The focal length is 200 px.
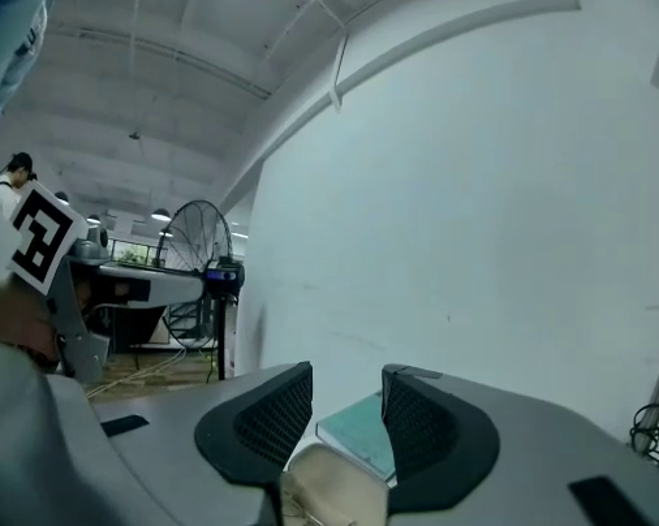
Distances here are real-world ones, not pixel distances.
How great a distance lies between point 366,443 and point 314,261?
2.124 ft

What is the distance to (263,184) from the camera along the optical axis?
60.19 inches

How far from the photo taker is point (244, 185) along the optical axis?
219.0 cm

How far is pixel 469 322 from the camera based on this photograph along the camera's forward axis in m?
0.35

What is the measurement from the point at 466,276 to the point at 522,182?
250mm

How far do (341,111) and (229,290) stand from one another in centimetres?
108.1

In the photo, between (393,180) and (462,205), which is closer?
(462,205)

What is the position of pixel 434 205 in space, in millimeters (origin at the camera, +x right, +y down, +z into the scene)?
(270, -153, 461)

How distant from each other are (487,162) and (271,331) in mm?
1128

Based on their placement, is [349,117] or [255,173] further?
[255,173]

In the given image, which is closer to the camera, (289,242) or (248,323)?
(289,242)

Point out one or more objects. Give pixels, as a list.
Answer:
- open glasses case [336,496]

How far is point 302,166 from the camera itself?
1062 millimetres

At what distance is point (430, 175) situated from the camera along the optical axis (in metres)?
0.48

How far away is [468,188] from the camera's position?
0.40 metres

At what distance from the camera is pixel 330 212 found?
787mm

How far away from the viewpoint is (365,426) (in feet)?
1.01

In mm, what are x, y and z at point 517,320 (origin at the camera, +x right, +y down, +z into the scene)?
(366, 112, 280)
